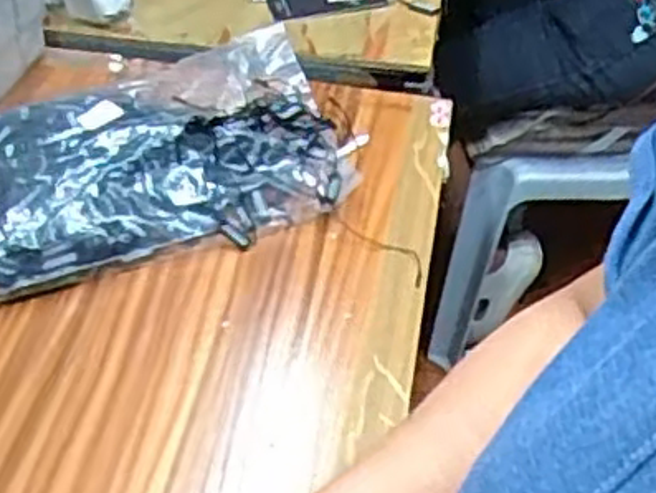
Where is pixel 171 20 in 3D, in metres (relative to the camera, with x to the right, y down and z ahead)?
(-0.146, -0.209, 0.905)

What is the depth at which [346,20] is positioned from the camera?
907 mm

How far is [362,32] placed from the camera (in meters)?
0.898

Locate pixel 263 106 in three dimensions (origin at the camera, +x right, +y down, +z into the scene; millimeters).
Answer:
(-51, -111, 773)

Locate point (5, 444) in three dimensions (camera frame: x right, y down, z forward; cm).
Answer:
(-19.8, 12.2, 60.2)

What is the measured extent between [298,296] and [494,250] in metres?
0.998

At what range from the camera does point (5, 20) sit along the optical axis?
810 millimetres

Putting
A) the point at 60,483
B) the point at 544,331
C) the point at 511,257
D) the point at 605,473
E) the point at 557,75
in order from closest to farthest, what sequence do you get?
the point at 605,473 < the point at 544,331 < the point at 60,483 < the point at 557,75 < the point at 511,257

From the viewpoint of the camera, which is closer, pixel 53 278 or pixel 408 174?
pixel 53 278

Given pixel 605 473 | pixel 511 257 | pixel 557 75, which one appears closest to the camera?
pixel 605 473

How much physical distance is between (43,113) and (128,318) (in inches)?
6.84

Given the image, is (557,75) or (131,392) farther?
(557,75)

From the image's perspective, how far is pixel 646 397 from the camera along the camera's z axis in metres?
0.221

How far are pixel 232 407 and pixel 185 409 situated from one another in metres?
0.029

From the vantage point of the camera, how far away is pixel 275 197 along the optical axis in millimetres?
736

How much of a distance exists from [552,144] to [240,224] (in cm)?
89.0

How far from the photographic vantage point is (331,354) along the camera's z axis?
0.651 metres

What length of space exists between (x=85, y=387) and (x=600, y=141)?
107.7 centimetres

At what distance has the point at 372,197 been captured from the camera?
0.747 meters

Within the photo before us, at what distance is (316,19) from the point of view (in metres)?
0.909

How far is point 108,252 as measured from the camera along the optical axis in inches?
26.83

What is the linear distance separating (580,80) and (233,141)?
732 mm
